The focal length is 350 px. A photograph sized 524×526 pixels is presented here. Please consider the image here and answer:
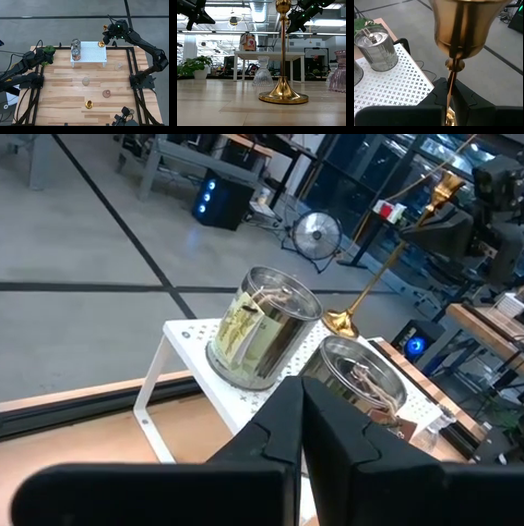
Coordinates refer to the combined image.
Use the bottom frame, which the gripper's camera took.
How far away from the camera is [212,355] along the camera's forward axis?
1.091ft

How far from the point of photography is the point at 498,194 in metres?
0.416

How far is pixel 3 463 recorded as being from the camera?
318 millimetres

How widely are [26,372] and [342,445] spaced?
5.194 ft

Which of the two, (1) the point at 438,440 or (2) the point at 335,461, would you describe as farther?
(1) the point at 438,440

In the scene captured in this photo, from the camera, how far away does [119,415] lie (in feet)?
1.376

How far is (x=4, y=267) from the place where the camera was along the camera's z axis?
5.798ft

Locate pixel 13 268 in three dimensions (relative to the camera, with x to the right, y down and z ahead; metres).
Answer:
(-1.247, -0.310, 1.790)

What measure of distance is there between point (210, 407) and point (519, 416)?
0.565 meters

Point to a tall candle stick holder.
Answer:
(389, 263)

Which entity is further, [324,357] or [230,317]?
[230,317]

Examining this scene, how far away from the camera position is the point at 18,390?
1.273m

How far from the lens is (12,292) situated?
5.428 ft

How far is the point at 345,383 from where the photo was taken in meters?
0.249

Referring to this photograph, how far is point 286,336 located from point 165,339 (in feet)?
0.444

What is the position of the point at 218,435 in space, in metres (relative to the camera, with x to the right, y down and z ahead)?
(-0.057, 0.141, 0.468)

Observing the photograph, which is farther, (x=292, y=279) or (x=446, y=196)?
(x=446, y=196)

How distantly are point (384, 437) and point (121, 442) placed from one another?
0.386 metres
